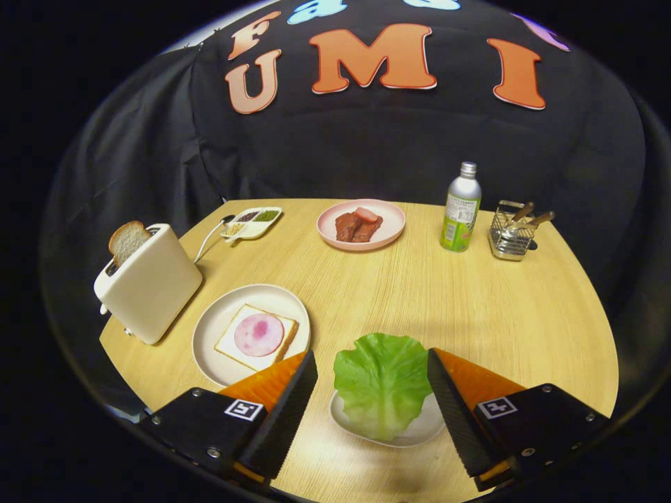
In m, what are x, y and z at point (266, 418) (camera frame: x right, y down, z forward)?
(-0.032, 0.076, 0.066)

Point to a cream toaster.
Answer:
(152,283)

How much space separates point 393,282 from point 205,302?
0.36 meters

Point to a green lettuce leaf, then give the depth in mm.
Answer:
(381, 382), 210 mm

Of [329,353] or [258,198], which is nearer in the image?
[329,353]

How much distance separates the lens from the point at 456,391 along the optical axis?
76 mm

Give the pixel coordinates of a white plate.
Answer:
[214,327]

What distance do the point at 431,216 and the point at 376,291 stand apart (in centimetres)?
30.9

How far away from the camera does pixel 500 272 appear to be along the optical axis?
344 millimetres

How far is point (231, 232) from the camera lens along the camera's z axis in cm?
59.1

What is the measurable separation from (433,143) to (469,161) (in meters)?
0.12

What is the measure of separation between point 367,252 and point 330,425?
359 mm

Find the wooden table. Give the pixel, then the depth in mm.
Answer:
(479, 300), 306 mm

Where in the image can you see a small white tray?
(420, 432)

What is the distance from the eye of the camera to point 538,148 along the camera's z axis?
0.38m

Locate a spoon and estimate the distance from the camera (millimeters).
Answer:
(228,219), 703 millimeters

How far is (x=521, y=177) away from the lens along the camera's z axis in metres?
0.46

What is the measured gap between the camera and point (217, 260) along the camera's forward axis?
516 millimetres

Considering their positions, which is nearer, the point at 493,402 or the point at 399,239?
the point at 493,402

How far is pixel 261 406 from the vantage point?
7.0 centimetres

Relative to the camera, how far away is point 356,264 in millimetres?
431

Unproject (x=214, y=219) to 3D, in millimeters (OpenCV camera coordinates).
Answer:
(-437, -131, 733)

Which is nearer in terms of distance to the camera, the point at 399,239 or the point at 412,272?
the point at 412,272
